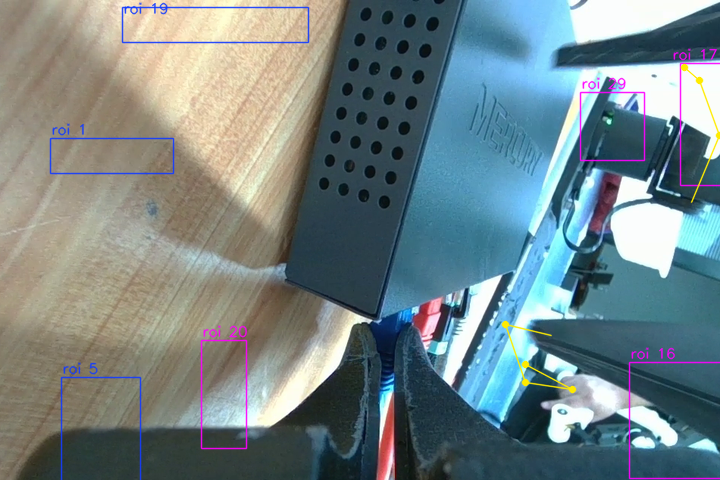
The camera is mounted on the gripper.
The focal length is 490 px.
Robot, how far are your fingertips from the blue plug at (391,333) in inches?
0.7 inches
